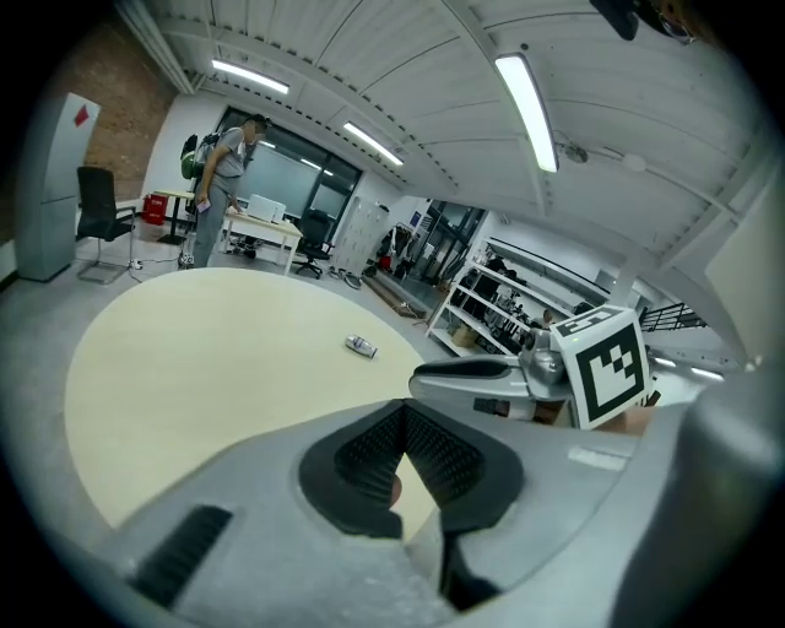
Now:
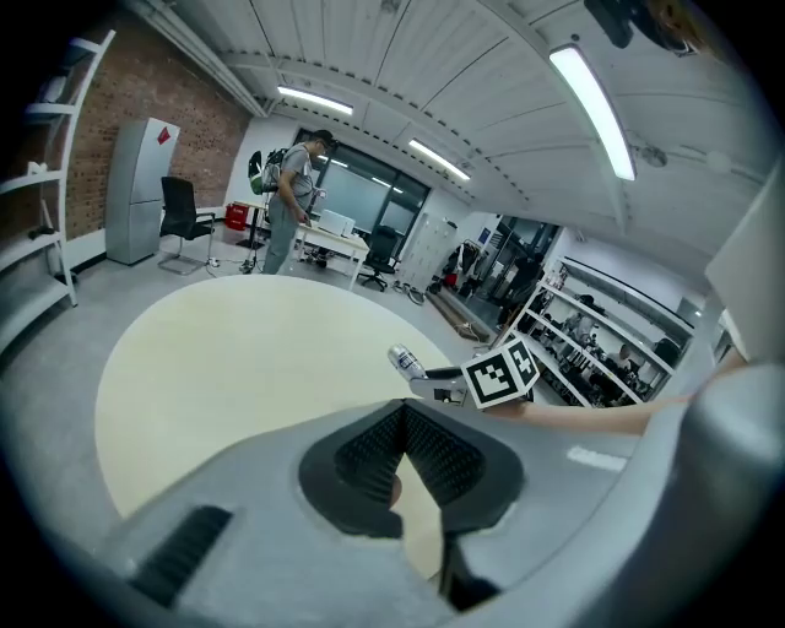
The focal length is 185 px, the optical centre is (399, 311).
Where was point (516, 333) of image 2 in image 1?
[450, 307]
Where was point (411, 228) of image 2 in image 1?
[343, 212]
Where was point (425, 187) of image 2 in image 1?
[356, 169]
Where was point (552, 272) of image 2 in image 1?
[478, 251]
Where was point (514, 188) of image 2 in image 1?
[444, 174]
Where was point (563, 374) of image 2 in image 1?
[495, 339]
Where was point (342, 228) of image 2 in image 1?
[272, 214]
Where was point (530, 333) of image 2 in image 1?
[462, 306]
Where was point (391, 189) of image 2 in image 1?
[322, 172]
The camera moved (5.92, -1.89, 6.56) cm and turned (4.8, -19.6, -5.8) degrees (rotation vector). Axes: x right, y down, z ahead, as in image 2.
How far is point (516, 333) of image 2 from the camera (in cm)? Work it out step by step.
Match in image 1: (450, 307)
Lens distortion: too large to triangulate
Estimated depth ≈ 236.9 cm
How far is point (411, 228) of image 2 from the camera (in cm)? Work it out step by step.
Match in image 1: (343, 212)
Lens distortion: too large to triangulate
Estimated depth ≈ 482.3 cm
